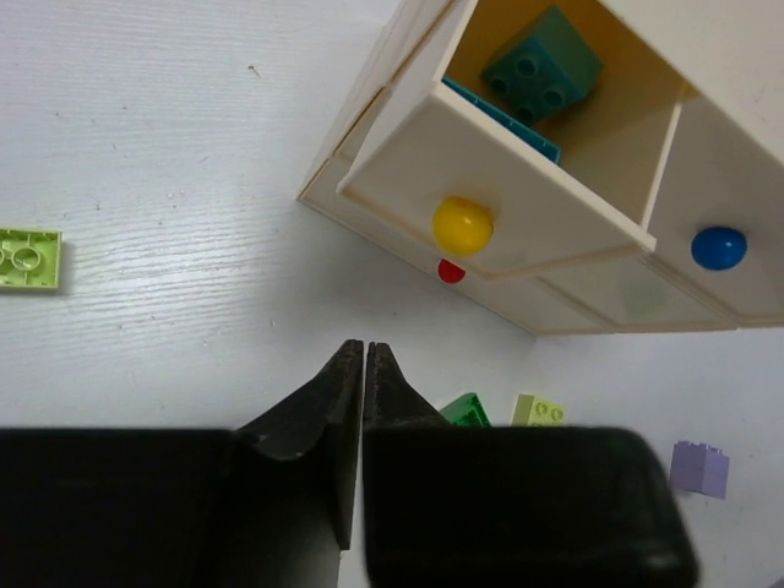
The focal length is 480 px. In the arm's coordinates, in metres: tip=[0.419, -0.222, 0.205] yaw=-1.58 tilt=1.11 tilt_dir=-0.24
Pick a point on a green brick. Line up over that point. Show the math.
Green brick: pixel (462, 408)
Going straight down, the gripper lands at: (260, 369)
Error right in the picture ≈ -0.004 m
Error up in the picture ≈ -0.014 m
Picture right, in the arm's axes = (cos(yaw), sin(yaw)) = (cos(-1.58), sin(-1.58)) = (-0.009, -1.000)
Picture up, in the arm's axes = (-sin(yaw), cos(yaw)) = (1.000, -0.009)
Move = error right × picture right + error up × picture up = -0.004 × (-0.009, -1.000) + (-0.014) × (1.000, -0.009) = (-0.014, 0.004) m
New position = tip + move = (0.419, -0.222) + (-0.014, 0.004) = (0.405, -0.218) m
Distance to move = √((-0.014)² + 0.004²) = 0.015 m
Lined up already (within 0.02 m)? 0.015 < 0.02, so yes
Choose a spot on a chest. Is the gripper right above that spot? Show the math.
Chest: pixel (577, 289)
Going straight down, the gripper lands at: (260, 369)
Error right in the picture ≈ 0.171 m
Error up in the picture ≈ 0.048 m
Picture right, in the arm's axes = (cos(yaw), sin(yaw)) = (cos(-1.58), sin(-1.58)) = (-0.009, -1.000)
Picture up, in the arm's axes = (-sin(yaw), cos(yaw)) = (1.000, -0.009)
Move = error right × picture right + error up × picture up = 0.171 × (-0.009, -1.000) + 0.048 × (1.000, -0.009) = (0.046, -0.171) m
New position = tip + move = (0.419, -0.222) + (0.046, -0.171) = (0.465, -0.393) m
Distance to move = √(0.046² + (-0.171)²) = 0.177 m
Lined up (within 0.02 m)? 0.177 ≥ 0.02, so no
